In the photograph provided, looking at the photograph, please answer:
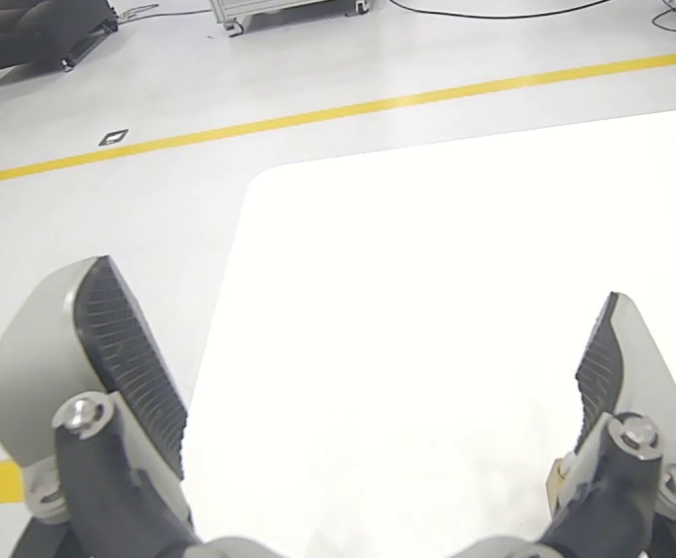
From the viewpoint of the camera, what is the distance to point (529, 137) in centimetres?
42.9

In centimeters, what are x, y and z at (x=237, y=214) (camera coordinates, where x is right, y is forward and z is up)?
(-34.6, 166.5, 22.5)

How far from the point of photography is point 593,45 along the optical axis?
1.956 m

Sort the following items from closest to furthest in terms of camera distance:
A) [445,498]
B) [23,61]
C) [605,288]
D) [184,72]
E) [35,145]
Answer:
[445,498]
[605,288]
[35,145]
[184,72]
[23,61]

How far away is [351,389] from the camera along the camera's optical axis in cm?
29.3

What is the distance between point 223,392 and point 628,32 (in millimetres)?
2460

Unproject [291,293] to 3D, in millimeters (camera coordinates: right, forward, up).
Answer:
(-34, 359, -11)

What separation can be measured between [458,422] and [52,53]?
4.007m

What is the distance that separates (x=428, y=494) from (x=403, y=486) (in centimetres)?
1.4

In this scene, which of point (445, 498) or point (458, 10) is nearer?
point (445, 498)

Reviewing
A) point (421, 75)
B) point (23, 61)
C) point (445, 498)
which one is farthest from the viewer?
point (23, 61)

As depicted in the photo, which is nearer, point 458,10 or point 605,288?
point 605,288

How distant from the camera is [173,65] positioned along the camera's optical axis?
2872mm

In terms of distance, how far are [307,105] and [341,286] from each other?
193.1cm

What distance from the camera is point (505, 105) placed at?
176.3 cm

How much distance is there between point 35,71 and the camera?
350.8 cm

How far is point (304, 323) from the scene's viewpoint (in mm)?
336

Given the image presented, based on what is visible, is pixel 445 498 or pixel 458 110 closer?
pixel 445 498

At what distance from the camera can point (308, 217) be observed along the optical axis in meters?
0.417

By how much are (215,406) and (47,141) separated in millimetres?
2754

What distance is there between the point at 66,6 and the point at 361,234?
13.149ft

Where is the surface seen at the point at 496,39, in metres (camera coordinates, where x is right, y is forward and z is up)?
(0.760, 2.186, 1.154)

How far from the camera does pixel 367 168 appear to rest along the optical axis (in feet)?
1.472
